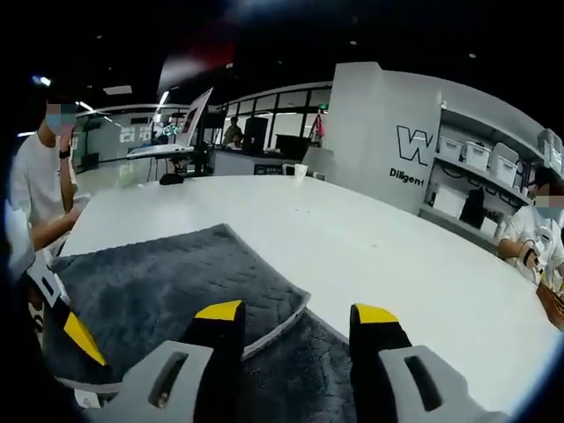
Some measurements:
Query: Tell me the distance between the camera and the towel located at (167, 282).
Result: About 0.6 feet.
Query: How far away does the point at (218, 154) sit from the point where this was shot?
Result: About 9.1 feet.
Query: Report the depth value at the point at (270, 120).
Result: About 14.3 feet.
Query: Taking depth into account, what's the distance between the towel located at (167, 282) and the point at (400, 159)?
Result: About 9.0 feet.
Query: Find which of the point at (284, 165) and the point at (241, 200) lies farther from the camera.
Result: The point at (284, 165).
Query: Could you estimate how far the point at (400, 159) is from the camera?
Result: About 7.1 feet.
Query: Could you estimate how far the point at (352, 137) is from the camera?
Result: About 8.0 feet.
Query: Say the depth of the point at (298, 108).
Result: About 12.3 feet.
